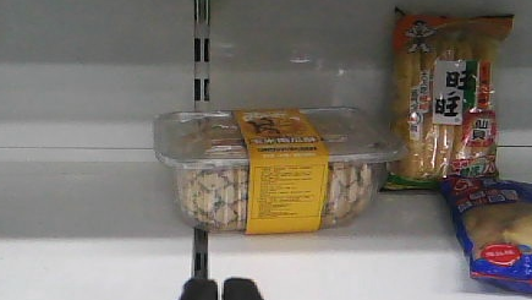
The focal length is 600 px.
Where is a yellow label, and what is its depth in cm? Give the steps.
Position in the image: (288, 151)
Edge pixels: (250, 173), (326, 165)
Span in the image = sqrt((326 - 250)**2 + (173 - 165)**2) = 76 px
Physical span ~ 7.1 cm
Depth = focal length * physical span / span in the image = 600 * 7.1 / 76 = 56.1 cm
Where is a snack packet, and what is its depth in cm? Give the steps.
Position in the image: (445, 55)
Edge pixels: (446, 175), (453, 19)
Span in the image = sqrt((453 - 446)**2 + (175 - 19)**2) = 156 px
Physical span ~ 17.5 cm
Depth = focal length * physical span / span in the image = 600 * 17.5 / 156 = 67.3 cm
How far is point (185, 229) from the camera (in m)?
0.611
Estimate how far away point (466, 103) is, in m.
0.674
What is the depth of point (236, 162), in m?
0.548
